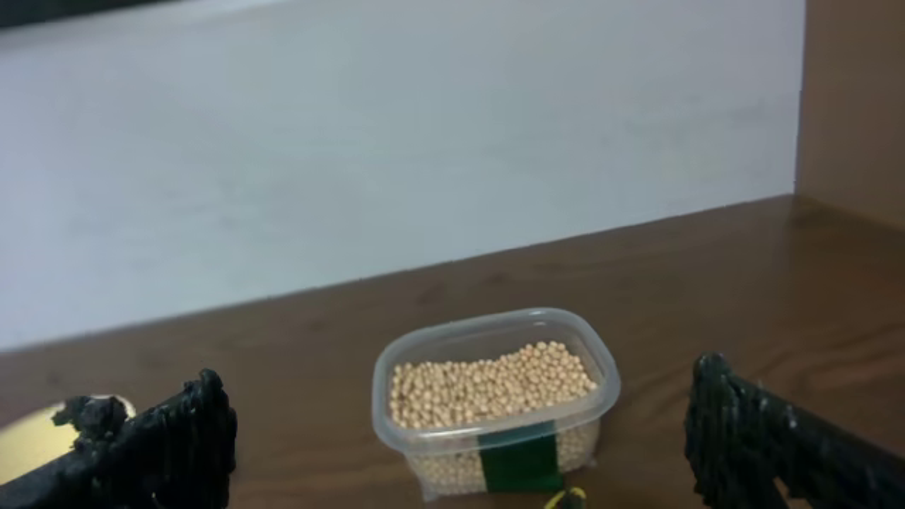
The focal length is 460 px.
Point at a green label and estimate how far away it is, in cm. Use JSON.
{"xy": [519, 465], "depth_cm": 28.6}
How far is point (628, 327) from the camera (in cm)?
44.4
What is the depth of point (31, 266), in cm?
58.8
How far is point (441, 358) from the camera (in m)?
0.36
